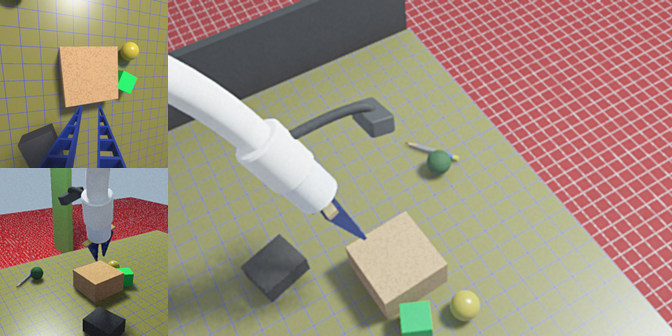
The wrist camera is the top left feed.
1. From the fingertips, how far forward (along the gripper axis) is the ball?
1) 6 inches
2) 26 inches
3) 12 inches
1)
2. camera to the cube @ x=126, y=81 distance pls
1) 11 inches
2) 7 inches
1)
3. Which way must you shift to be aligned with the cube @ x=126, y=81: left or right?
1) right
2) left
1)
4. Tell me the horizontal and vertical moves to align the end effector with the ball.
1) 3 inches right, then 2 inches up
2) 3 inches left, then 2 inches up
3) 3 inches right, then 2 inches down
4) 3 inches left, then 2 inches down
1)
